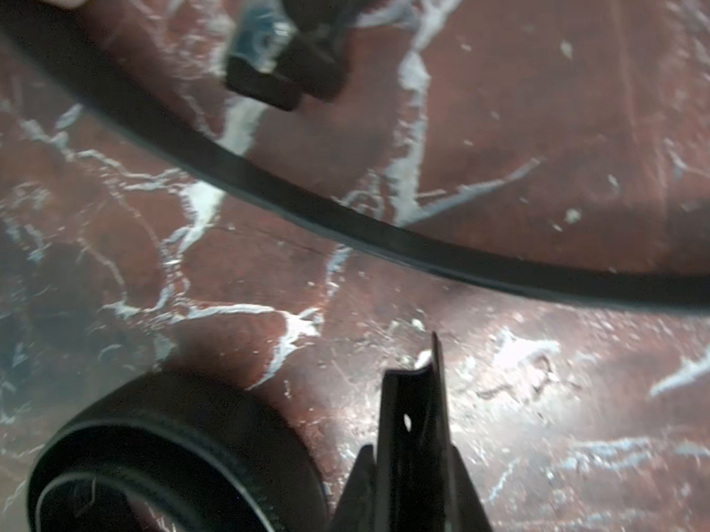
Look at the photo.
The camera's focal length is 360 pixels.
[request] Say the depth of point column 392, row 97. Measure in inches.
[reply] Relative to the camera, point column 392, row 97 sits at a depth of 5.0in.
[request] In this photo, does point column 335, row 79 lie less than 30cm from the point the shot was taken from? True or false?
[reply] true
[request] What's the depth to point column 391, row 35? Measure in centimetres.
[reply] The distance between the lens and point column 391, row 35 is 12.3cm.
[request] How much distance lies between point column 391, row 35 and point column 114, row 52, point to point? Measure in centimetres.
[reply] The direct distance between point column 391, row 35 and point column 114, row 52 works out to 11.5cm.
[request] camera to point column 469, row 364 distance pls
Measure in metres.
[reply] Along the camera's viewing axis, point column 469, row 364 is 0.141m out.
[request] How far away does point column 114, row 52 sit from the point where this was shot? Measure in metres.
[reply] Point column 114, row 52 appears at a camera distance of 0.159m.
